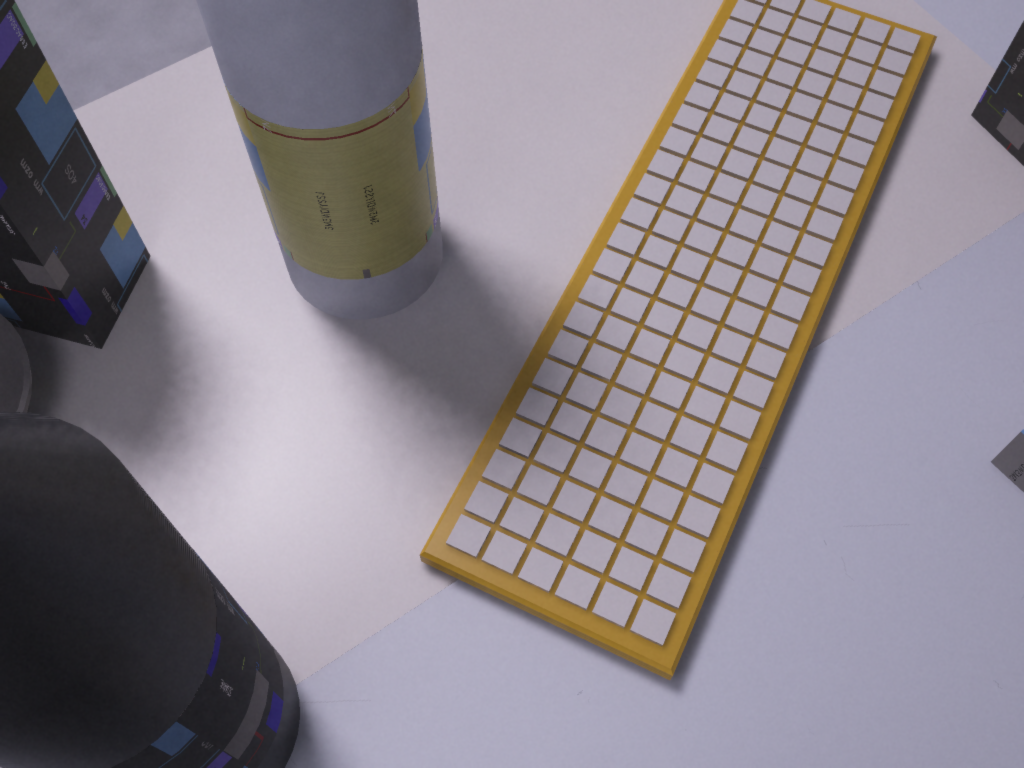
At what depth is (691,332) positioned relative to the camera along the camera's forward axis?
56.2 centimetres

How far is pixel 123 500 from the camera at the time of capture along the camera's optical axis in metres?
0.28

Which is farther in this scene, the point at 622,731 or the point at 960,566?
the point at 960,566

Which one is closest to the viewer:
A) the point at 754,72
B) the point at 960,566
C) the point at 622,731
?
the point at 622,731

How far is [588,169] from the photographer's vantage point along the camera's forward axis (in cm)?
63.3

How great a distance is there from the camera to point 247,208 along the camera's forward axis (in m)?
0.62

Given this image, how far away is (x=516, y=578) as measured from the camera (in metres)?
0.51

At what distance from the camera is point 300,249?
1.763 ft

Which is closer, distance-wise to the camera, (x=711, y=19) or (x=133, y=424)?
(x=133, y=424)

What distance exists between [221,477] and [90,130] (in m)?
0.25

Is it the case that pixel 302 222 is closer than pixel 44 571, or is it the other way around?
pixel 44 571

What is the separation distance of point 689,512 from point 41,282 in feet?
1.09

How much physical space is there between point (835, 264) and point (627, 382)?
0.454 feet

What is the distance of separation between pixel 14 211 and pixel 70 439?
0.23 metres

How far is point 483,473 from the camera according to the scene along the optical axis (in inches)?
20.70

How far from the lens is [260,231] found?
61.3 centimetres

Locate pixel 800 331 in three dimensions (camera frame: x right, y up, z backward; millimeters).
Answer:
(152, 28, -566)

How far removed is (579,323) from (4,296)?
296mm

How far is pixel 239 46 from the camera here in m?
0.41

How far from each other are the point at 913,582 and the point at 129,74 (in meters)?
1.46

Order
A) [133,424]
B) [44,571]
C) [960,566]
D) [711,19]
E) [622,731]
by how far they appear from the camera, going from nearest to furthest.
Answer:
[44,571], [622,731], [960,566], [133,424], [711,19]

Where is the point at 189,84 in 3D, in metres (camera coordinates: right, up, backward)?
(-0.199, 0.185, -0.663)

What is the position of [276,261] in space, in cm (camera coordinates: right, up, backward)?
(-13.2, 6.9, -60.3)
